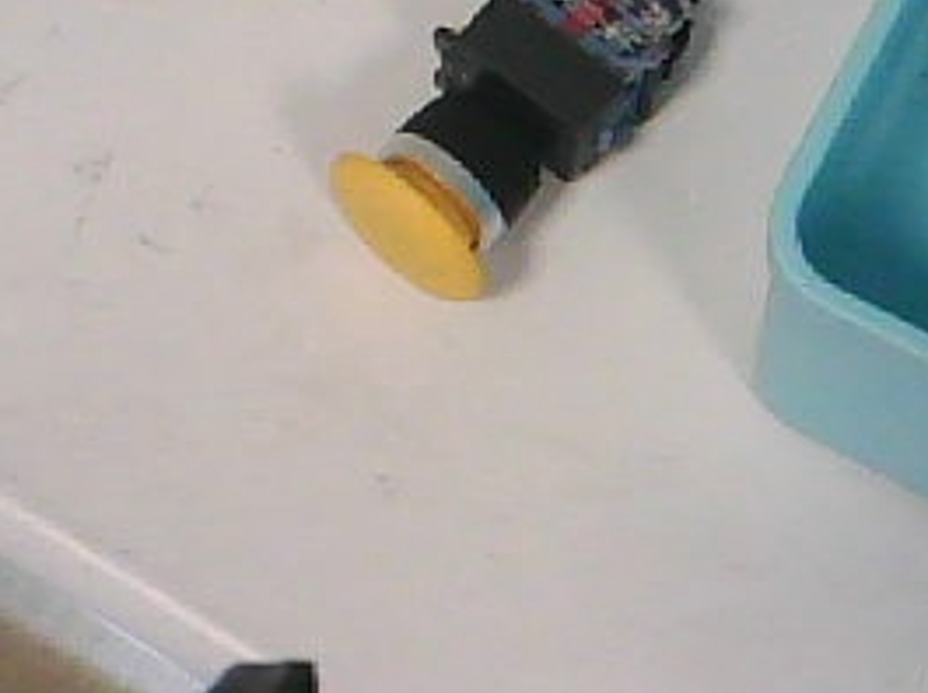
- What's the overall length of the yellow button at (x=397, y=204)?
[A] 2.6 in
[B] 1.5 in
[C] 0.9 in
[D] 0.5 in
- B
